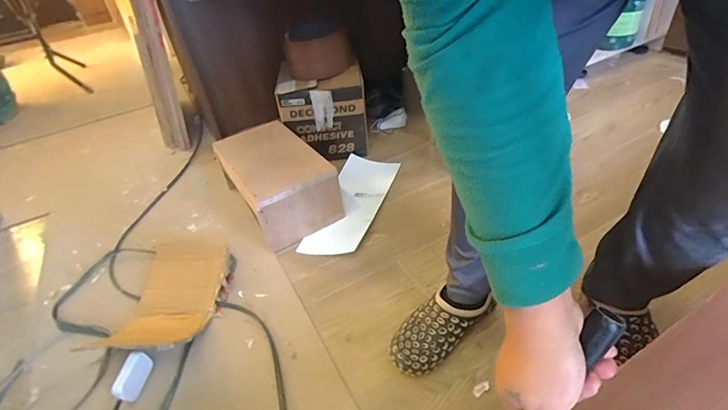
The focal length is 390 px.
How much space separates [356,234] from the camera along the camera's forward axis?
99.8 centimetres

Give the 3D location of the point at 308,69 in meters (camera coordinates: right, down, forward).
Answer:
(-0.174, -0.423, 1.206)

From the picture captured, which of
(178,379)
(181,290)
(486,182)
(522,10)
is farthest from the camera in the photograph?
(181,290)

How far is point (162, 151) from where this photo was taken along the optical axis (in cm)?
145.5

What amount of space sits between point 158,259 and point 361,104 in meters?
0.722

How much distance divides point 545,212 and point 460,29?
5.60 inches

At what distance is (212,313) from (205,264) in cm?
13.7

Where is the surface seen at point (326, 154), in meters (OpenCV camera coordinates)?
(-0.124, -0.169, 1.290)

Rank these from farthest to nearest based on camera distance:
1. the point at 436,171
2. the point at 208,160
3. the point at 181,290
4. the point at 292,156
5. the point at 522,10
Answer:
the point at 208,160 > the point at 436,171 > the point at 292,156 > the point at 181,290 > the point at 522,10

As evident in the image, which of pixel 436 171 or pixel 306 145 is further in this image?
pixel 436 171

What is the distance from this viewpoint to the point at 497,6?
24.4cm

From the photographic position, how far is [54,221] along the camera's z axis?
1.208 m

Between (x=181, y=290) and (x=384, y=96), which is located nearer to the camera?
(x=181, y=290)

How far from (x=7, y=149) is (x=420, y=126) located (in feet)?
5.693

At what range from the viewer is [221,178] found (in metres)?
1.300

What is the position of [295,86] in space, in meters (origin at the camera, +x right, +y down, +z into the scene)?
(-0.211, -0.365, 1.192)

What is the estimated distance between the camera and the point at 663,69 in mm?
1623

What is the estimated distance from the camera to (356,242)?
0.964m

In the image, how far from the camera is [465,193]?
0.306 m

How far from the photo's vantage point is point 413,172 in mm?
1209

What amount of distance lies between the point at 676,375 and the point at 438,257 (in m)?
0.556

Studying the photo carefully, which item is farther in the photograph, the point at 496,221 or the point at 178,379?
the point at 178,379

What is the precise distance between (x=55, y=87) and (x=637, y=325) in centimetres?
262.0
